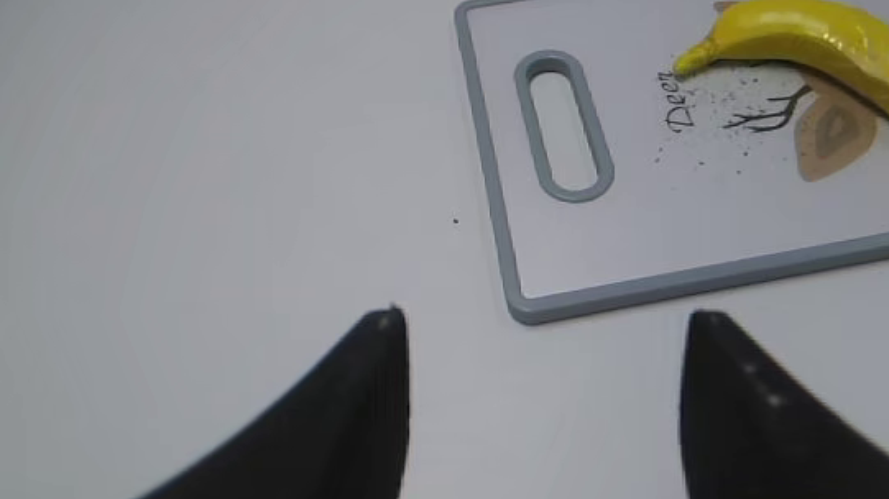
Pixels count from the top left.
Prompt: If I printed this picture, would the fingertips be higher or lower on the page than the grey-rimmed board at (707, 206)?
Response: In the picture, the fingertips appear lower than the grey-rimmed board at (707, 206).

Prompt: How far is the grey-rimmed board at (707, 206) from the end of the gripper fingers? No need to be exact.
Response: Close to 0.30 metres.

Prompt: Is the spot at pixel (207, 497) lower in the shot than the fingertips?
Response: Yes.

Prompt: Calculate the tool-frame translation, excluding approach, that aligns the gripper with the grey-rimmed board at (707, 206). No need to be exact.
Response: Go 0.08 metres to the right and 0.09 metres down.

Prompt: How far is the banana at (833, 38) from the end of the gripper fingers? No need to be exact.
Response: Close to 0.36 metres.

